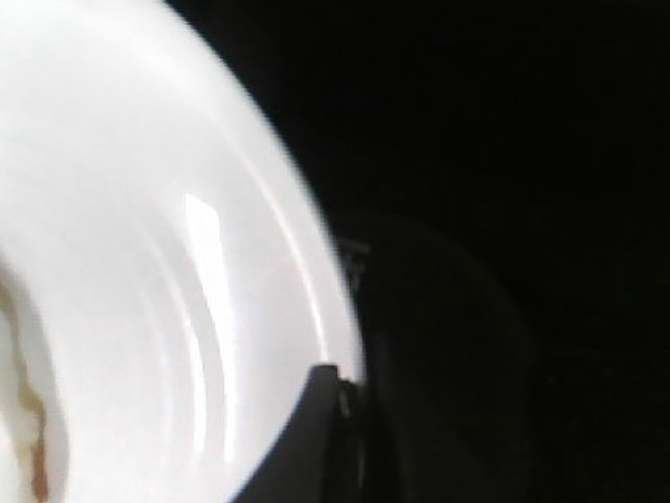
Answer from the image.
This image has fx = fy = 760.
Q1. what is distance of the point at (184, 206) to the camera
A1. 0.137 m

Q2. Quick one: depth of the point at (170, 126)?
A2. 0.135 m

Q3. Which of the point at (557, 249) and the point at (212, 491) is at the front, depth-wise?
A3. The point at (212, 491)

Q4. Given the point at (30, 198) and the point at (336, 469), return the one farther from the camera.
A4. The point at (30, 198)

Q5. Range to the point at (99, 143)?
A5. 0.141 m

